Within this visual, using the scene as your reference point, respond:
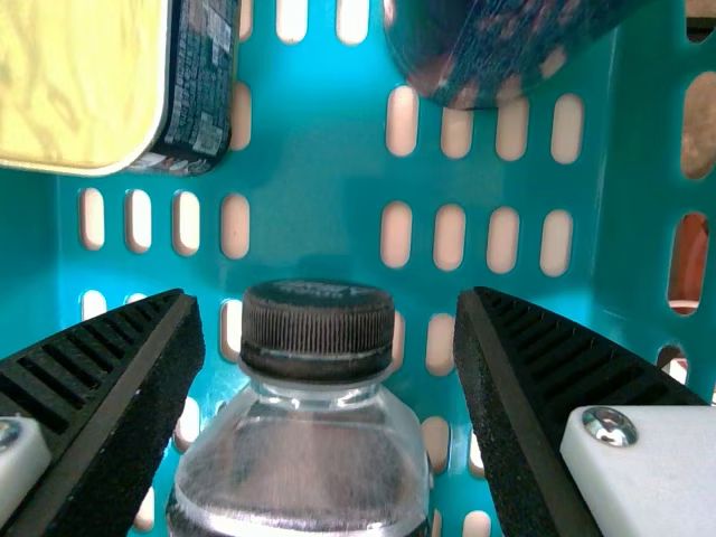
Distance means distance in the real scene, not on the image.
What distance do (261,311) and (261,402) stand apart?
2.3 cm

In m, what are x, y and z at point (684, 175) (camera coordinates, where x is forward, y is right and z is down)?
(0.112, 0.085, -0.023)

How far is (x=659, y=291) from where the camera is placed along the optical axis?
12.0 cm

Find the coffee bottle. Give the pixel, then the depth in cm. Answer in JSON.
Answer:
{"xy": [304, 446], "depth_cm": 9.8}

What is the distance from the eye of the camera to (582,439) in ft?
0.21

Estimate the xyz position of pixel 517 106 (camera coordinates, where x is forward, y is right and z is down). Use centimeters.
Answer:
(14.3, 5.2, -5.1)

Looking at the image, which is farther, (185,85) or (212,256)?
(212,256)

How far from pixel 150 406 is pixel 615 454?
3.23 inches

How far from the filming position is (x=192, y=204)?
0.503 feet

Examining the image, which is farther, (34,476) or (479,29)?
(479,29)

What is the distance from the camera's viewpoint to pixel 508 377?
3.36 inches

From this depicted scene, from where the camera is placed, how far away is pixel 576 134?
0.14m

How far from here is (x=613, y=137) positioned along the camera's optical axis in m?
0.14

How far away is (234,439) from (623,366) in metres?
0.09

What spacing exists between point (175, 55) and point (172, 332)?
6.5 centimetres

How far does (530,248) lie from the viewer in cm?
14.8

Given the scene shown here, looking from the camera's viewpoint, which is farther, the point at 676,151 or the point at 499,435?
the point at 676,151

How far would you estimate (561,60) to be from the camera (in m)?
0.10
